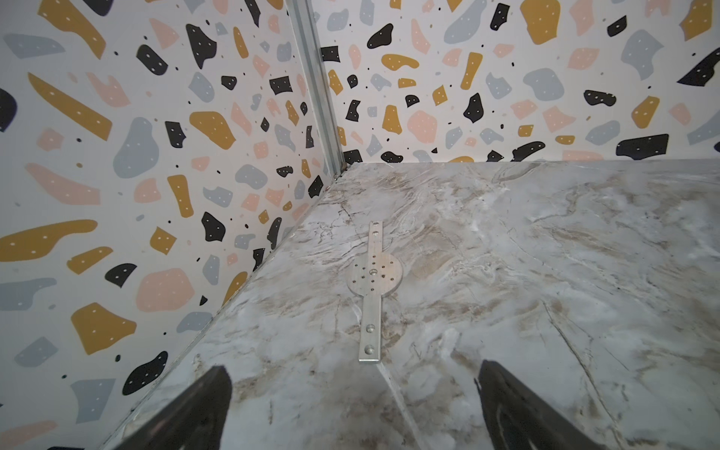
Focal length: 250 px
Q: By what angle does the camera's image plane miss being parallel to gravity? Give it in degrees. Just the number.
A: 34
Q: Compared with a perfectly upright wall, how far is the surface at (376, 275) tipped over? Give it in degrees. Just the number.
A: 89
